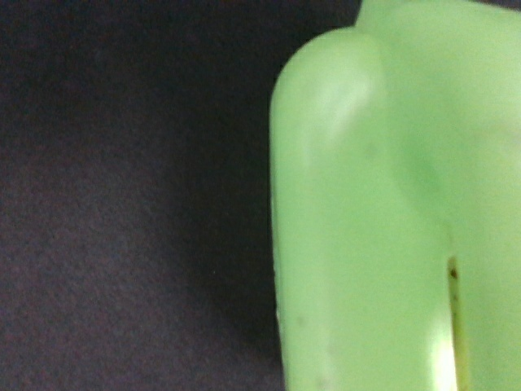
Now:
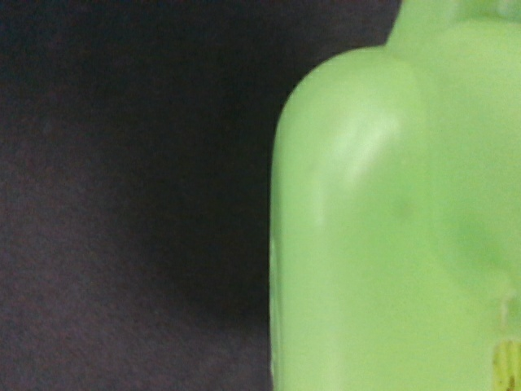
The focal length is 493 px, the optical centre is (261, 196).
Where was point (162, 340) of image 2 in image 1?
[216, 303]
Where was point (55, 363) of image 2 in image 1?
[95, 324]
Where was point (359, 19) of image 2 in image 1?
out of view
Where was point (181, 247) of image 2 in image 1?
[242, 199]
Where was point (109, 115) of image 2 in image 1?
[169, 45]
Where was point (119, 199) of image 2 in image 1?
[175, 142]
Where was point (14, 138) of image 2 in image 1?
[61, 67]
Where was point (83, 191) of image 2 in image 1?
[136, 130]
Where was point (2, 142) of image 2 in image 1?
[48, 72]
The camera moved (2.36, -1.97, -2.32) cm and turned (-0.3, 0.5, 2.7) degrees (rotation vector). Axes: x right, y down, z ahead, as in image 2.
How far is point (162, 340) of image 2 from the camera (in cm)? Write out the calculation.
In image 1: (216, 303)
Lens distortion: small
With the camera's turn undone = (216, 303) rotated by (0.3, -0.5, -2.7) degrees = (217, 302)
Shift in x = 217 - 162 = 55 px
Pixels from centre = 217 - 261 = -44 px
Depth = (focal length · move right - pixels from centre · move ahead) / shift = (493 · 2.36 - (-44) · (-2.32)) / 55 = (1163.48 - 102.08) / 55 = 1061.4 / 55 = 19.3 cm
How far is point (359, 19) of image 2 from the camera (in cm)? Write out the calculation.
In image 1: out of view, so can't triangulate
Estimated depth ≈ 19.1 cm
